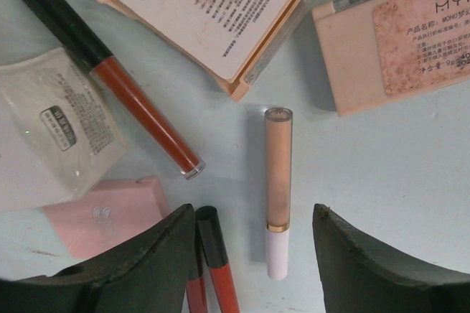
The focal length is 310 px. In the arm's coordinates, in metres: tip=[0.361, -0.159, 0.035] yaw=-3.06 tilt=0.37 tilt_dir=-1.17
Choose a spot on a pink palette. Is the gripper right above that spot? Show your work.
Pink palette: at (105, 222)
Spot straight below the gripper: (258, 185)
Gap right in the picture: about -0.090 m
Gap up in the picture: about -0.027 m
Picture right, in the arm's axes = (cos(yaw), sin(yaw)) = (cos(-3.06), sin(-3.06)) = (-0.997, -0.082)
Picture up, in the arm's axes = (-sin(yaw), cos(yaw)) = (0.082, -0.997)
Move = gap right * picture right + gap up * picture up = -0.090 * (-0.997, -0.082) + (-0.027) * (0.082, -0.997) = (0.088, 0.034) m
Goal = tip + move = (0.361, -0.159) + (0.088, 0.034) = (0.449, -0.125) m
Length of the move = sqrt(0.088^2 + 0.034^2) = 0.094 m
Lined up (within 0.02 m)? 0.094 >= 0.02, so no
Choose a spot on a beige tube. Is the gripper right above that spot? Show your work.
Beige tube: at (278, 189)
Spot straight below the gripper: (258, 185)
Gap right in the picture: about 0.011 m
Gap up in the picture: about 0.005 m
Picture right, in the arm's axes = (cos(yaw), sin(yaw)) = (cos(-3.06), sin(-3.06)) = (-0.997, -0.082)
Picture up, in the arm's axes = (-sin(yaw), cos(yaw)) = (0.082, -0.997)
Move = gap right * picture right + gap up * picture up = 0.011 * (-0.997, -0.082) + 0.005 * (0.082, -0.997) = (-0.011, -0.006) m
Goal = tip + move = (0.361, -0.159) + (-0.011, -0.006) = (0.350, -0.165) m
Length of the move = sqrt((-0.011)^2 + (-0.006)^2) = 0.013 m
Lined up (within 0.02 m)? 0.013 < 0.02, so yes
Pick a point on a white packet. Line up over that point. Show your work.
White packet: at (15, 136)
Spot straight below the gripper: (258, 185)
Gap right in the picture: about -0.085 m
Gap up in the picture: about 0.046 m
Picture right, in the arm's axes = (cos(yaw), sin(yaw)) = (cos(-3.06), sin(-3.06)) = (-0.997, -0.082)
Picture up, in the arm's axes = (-sin(yaw), cos(yaw)) = (0.082, -0.997)
Move = gap right * picture right + gap up * picture up = -0.085 * (-0.997, -0.082) + 0.046 * (0.082, -0.997) = (0.089, -0.039) m
Goal = tip + move = (0.361, -0.159) + (0.089, -0.039) = (0.450, -0.198) m
Length of the move = sqrt(0.089^2 + (-0.039)^2) = 0.097 m
Already lined up (within 0.02 m)? 0.097 >= 0.02, so no
